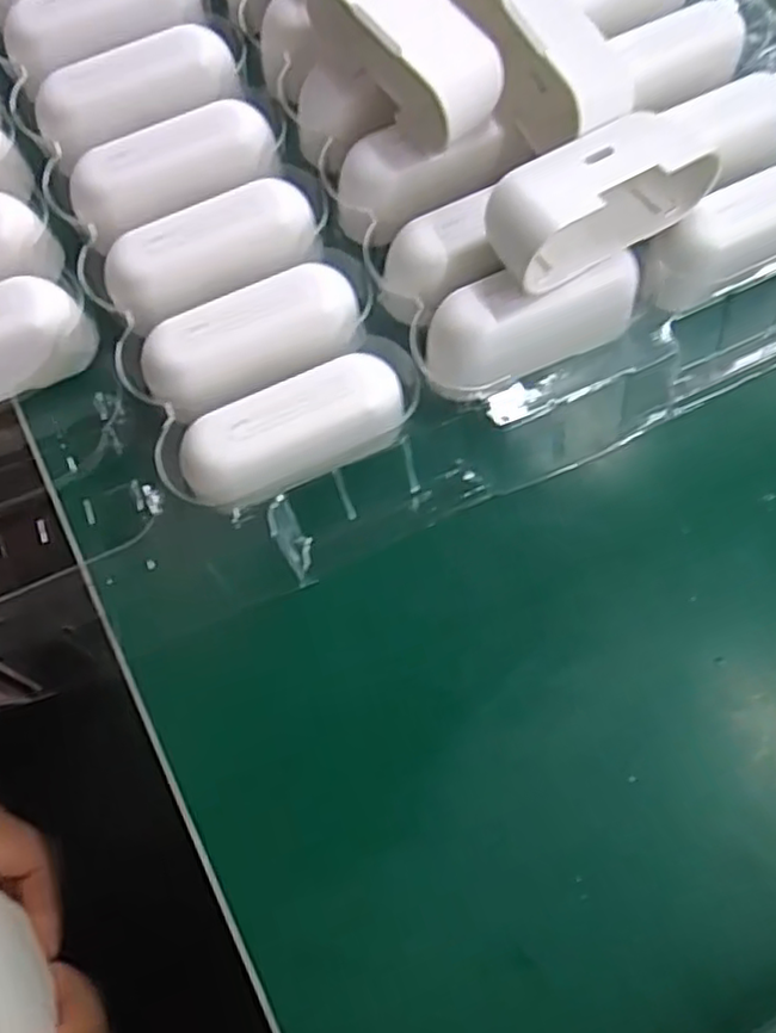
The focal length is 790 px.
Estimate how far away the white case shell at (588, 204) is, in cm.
21.2
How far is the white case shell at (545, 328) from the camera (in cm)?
22.4
